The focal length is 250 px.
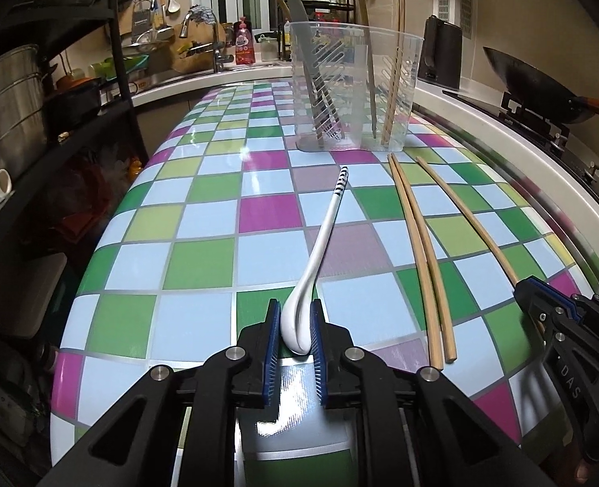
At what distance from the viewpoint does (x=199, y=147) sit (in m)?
0.290

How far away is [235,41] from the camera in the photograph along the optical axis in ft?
3.032

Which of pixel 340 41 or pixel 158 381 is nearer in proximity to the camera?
pixel 158 381

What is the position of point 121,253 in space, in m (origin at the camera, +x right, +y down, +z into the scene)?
(-0.141, 0.008, 0.159)

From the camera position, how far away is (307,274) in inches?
5.71

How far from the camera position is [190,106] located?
0.713 m

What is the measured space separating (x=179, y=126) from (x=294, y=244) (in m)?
0.364

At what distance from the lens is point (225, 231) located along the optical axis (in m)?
0.179

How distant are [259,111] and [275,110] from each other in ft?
0.099

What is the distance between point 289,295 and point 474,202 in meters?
0.210

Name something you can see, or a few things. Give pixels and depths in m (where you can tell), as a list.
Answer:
- clear plastic utensil holder [353, 88]
- checkered table [200, 264]: 0.156 m
- dark shelf rack [124, 70]: 0.512 m
- white spoon [317, 248]: 0.161 m

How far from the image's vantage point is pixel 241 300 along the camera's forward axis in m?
0.138

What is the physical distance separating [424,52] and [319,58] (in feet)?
2.062

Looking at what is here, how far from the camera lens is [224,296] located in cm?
13.9

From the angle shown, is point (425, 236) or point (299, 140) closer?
point (425, 236)

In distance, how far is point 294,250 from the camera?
0.166 metres

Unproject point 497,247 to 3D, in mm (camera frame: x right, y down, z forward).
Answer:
(168, 3, 159)

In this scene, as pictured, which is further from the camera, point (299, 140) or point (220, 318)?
point (299, 140)
